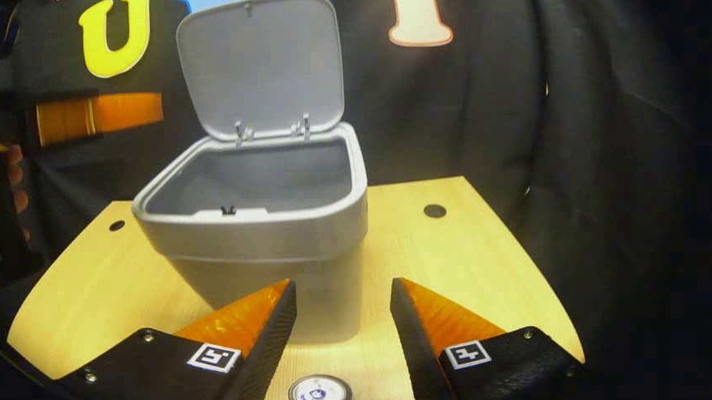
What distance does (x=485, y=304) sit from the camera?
1.256 feet

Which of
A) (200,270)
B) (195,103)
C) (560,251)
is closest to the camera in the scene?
(200,270)

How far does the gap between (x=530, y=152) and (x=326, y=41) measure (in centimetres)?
74.9

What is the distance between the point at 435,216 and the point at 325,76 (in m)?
0.434

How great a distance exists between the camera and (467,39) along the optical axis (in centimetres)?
48.9

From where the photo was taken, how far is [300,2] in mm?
199

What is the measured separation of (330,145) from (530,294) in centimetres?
45.5

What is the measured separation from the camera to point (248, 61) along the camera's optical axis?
23.8cm

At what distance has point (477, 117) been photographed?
2.031ft

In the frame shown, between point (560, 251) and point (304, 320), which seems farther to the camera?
point (560, 251)

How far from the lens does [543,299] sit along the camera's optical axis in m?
0.371

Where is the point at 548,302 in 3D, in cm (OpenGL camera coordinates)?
(35.3, -22.7, -36.3)

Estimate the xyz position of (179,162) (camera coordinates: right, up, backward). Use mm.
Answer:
(-186, 40, -235)

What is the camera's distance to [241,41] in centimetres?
21.9

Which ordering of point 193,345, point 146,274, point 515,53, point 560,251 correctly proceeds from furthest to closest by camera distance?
point 560,251 > point 515,53 > point 146,274 > point 193,345

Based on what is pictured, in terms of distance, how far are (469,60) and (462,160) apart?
0.308 meters

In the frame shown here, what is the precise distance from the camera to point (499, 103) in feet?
1.961

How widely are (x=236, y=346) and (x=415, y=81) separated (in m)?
0.623

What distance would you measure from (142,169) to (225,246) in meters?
0.636

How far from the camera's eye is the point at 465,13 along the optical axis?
0.446 m

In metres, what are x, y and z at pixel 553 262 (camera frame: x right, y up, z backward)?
(0.659, -0.260, -0.694)

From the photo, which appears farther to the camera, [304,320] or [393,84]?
[393,84]
